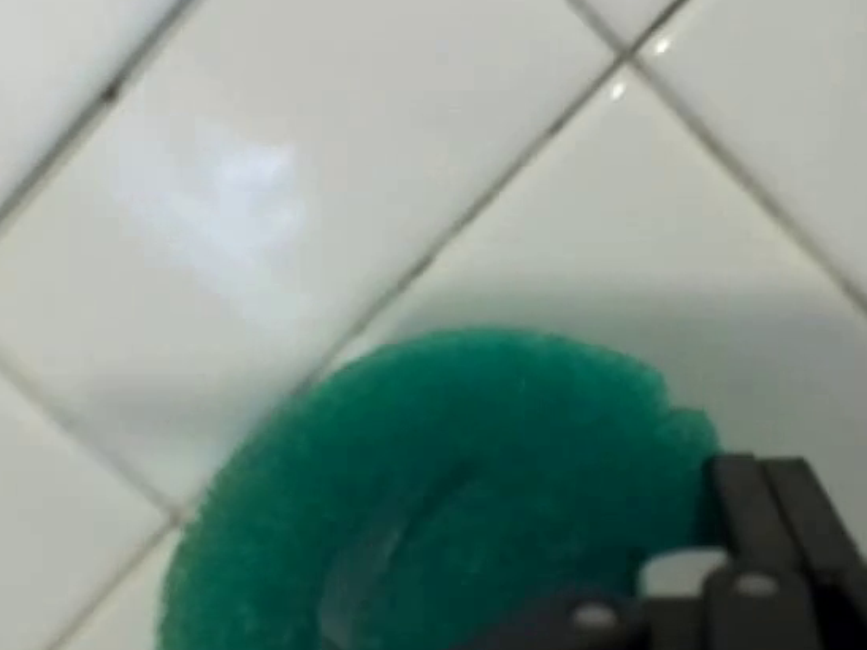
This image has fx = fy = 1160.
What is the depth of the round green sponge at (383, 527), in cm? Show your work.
Actual size ≈ 7.9 cm
Edge pixels: (158, 633), (667, 395)
Size in pixels = sqrt((667 - 158)^2 + (633 - 395)^2) = 562 px
Depth = focal length * actual size / size in pixels = 1160 * 7.9 / 562 = 16.3 cm
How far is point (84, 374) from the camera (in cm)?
20.1
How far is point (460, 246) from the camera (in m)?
0.197
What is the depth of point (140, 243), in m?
0.196
